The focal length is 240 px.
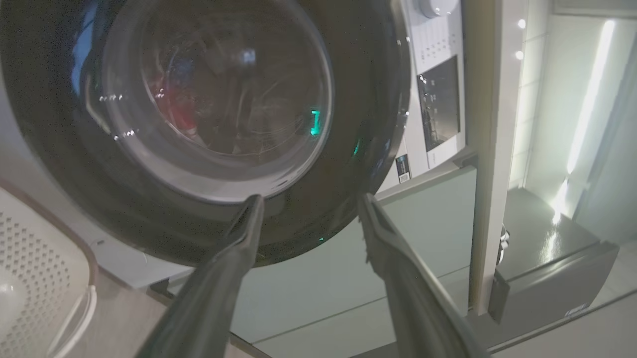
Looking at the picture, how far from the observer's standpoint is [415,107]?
41.7cm

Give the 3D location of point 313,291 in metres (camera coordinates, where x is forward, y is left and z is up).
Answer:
(0.684, 0.010, -0.333)

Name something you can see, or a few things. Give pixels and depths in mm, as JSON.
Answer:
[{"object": "control panel", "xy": [437, 105], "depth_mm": 426}]

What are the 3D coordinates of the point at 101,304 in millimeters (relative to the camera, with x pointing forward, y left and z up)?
(515, 473, -289)

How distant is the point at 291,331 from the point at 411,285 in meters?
0.920

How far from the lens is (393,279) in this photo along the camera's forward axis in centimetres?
7.3

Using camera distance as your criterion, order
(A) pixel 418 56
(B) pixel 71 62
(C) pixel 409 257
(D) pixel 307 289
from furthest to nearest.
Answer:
(D) pixel 307 289
(A) pixel 418 56
(B) pixel 71 62
(C) pixel 409 257

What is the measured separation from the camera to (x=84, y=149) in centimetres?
32.6

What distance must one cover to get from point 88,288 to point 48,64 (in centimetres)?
33.3

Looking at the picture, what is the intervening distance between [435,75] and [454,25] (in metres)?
0.074

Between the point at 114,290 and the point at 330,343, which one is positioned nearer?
the point at 114,290

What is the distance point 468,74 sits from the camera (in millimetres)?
415

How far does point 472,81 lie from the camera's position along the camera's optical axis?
0.418 meters

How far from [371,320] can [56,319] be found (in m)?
0.835

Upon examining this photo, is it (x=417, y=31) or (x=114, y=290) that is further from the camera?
(x=114, y=290)

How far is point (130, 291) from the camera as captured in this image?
0.590 metres

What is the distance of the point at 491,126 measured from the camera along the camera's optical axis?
43.6 centimetres

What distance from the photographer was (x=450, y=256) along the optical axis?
70.3 cm
